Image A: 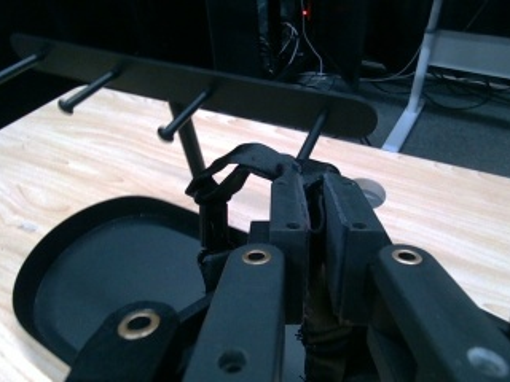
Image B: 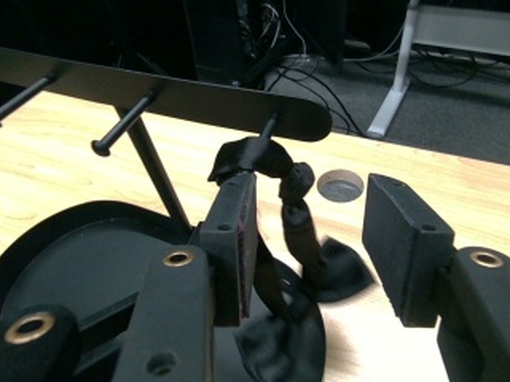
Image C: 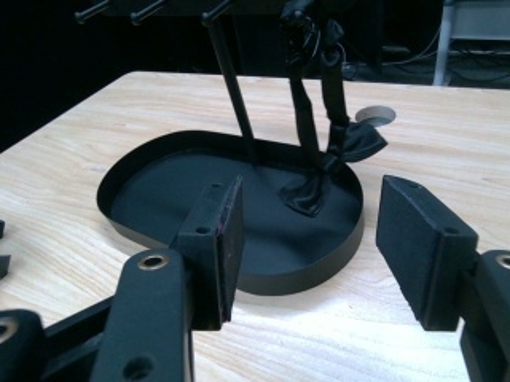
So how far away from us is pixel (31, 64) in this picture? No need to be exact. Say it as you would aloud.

One hundred thirteen centimetres

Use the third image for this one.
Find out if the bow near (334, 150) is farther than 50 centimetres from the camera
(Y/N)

N

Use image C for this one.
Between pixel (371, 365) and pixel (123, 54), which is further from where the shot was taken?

Pixel (123, 54)

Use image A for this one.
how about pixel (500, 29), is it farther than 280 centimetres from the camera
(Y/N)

N

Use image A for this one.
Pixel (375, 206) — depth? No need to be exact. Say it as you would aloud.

Thirty-six centimetres

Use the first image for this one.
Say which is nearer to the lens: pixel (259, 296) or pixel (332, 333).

Pixel (259, 296)

